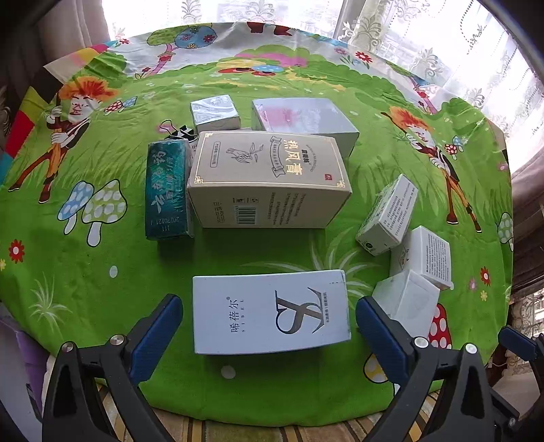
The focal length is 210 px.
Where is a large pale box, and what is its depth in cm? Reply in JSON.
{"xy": [306, 122], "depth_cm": 16.4}
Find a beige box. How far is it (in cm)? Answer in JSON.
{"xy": [269, 177], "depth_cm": 11.5}
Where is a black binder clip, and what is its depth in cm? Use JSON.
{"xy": [180, 131], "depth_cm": 16.8}
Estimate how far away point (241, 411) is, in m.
0.102
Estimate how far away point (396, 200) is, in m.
0.143
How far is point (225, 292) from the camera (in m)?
0.103
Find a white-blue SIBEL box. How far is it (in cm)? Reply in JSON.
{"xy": [272, 313], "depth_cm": 10.1}
